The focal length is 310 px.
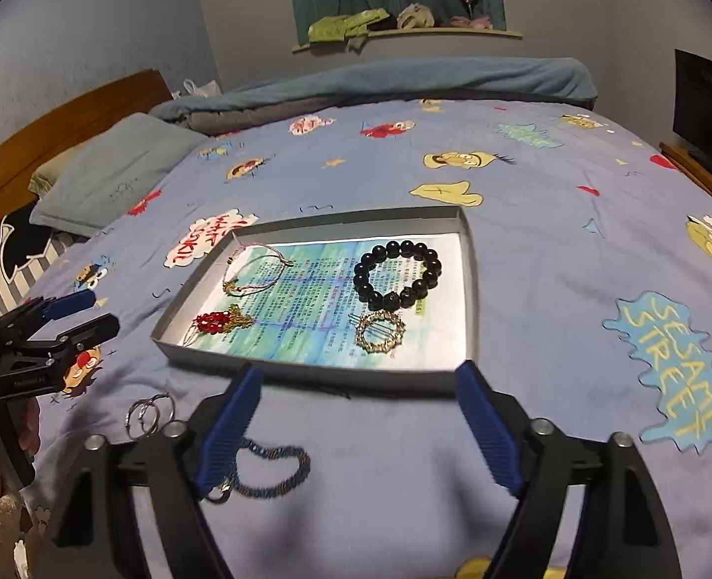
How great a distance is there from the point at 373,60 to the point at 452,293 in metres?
2.145

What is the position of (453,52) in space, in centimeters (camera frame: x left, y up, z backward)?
(-67.0, 162.0, -154.2)

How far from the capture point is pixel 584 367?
174 millimetres

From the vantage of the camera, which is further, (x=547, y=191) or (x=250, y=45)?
(x=250, y=45)

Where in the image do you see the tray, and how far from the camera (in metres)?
(310, 368), 0.197 metres

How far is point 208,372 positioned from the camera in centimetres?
24.8

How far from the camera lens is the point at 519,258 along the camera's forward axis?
0.271m

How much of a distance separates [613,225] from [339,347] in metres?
0.358

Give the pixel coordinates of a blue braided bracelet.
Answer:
[270,470]

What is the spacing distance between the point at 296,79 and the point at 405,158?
0.821 metres

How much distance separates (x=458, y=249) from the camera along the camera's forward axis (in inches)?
11.50

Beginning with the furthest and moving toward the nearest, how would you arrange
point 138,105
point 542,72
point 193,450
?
1. point 138,105
2. point 542,72
3. point 193,450

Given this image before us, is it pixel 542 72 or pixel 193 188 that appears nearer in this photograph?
pixel 193 188

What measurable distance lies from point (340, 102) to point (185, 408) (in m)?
1.075

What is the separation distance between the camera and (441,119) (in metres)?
0.673

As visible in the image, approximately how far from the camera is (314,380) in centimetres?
20.7

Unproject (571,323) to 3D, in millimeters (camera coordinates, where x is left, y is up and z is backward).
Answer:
(-178, -28, -205)

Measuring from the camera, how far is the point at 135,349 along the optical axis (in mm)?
293

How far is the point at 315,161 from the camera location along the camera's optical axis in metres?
0.587
